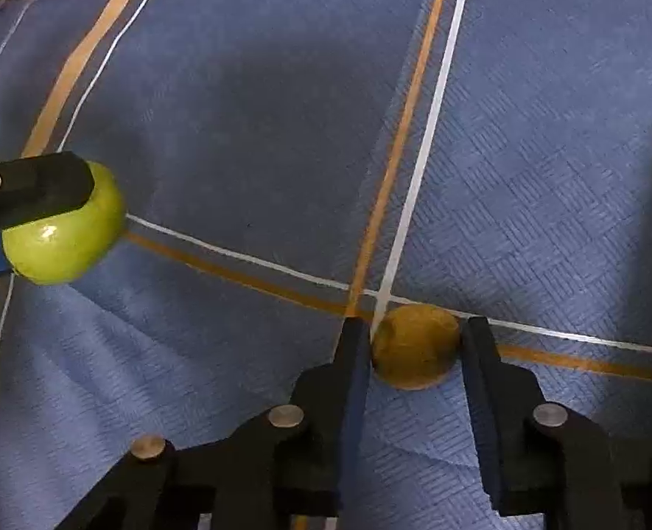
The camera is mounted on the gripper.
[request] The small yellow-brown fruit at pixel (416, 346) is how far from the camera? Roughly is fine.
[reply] It's roughly 12 cm from the lens.
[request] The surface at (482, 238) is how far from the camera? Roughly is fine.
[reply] It's roughly 14 cm from the lens.
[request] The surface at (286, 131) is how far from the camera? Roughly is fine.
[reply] It's roughly 17 cm from the lens.
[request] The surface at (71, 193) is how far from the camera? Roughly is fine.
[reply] It's roughly 13 cm from the lens.
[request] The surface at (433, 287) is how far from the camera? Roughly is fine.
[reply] It's roughly 14 cm from the lens.
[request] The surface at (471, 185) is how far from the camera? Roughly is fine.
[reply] It's roughly 14 cm from the lens.
